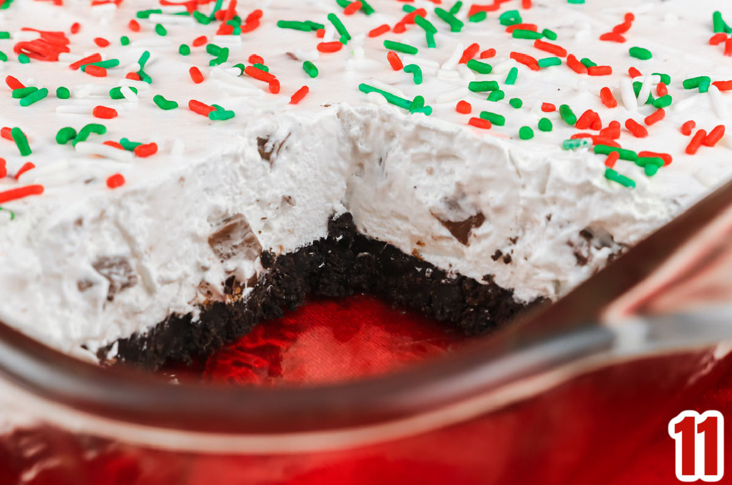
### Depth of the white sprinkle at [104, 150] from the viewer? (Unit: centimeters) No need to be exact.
Roughly 18 cm.

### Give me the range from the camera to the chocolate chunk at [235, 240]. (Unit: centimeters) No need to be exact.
I'd say 19 cm.

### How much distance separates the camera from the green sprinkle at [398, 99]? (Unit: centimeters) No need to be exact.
Somewhere near 19 cm.

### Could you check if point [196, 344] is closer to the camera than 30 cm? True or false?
true

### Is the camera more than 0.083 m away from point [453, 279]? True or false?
true

